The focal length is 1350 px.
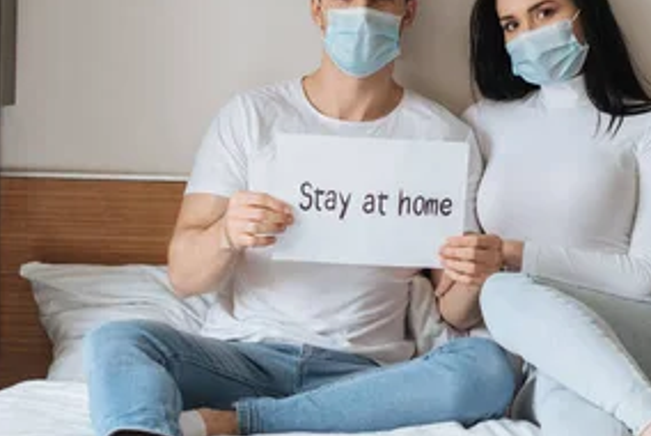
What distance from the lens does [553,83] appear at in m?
2.48

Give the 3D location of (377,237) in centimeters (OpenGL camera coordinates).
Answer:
(9, -3, -223)

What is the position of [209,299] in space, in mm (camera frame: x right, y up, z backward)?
(-211, -149, -2517)

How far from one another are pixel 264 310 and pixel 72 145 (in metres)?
0.58

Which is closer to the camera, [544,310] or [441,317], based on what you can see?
[544,310]

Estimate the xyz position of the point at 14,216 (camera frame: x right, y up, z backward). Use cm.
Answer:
(-60, 0, -268)

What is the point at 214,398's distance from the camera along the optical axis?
2.19 meters

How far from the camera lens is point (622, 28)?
257 centimetres

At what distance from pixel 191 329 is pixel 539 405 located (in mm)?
715

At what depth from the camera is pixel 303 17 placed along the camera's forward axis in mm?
2622

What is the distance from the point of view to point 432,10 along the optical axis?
2.60 metres

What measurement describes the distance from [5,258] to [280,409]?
2.73ft

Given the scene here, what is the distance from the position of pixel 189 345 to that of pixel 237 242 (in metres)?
0.19

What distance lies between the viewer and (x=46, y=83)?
267 centimetres

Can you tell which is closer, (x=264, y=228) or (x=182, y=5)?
(x=264, y=228)

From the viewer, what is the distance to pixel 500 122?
2511 mm

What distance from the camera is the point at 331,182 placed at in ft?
7.31

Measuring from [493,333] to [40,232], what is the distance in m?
0.98

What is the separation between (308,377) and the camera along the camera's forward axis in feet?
7.41

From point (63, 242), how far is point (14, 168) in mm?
172
